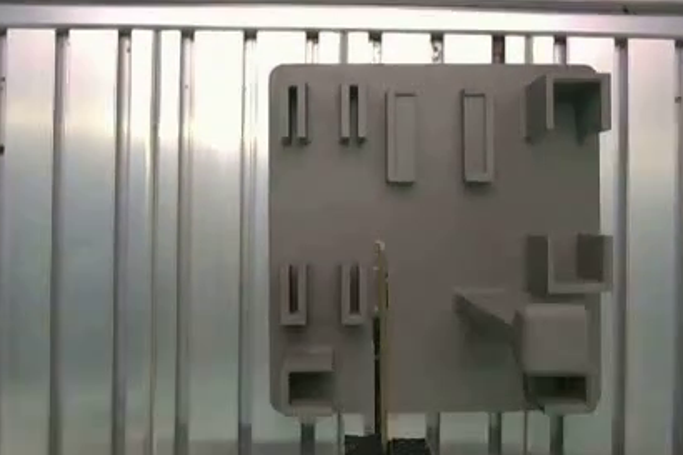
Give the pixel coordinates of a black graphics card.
Can't see any black graphics card
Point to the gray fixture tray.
x=437, y=212
